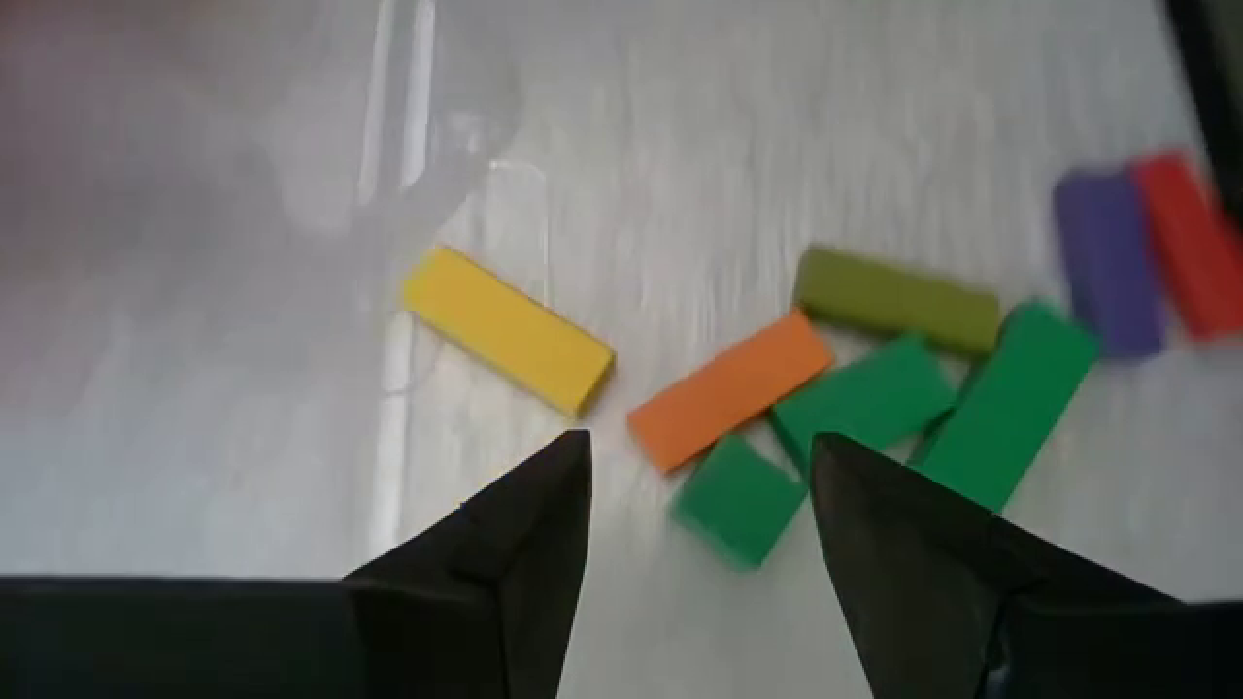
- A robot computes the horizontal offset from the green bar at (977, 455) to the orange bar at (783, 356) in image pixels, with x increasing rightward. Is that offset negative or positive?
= negative
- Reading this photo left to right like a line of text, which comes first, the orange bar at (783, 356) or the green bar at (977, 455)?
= the orange bar
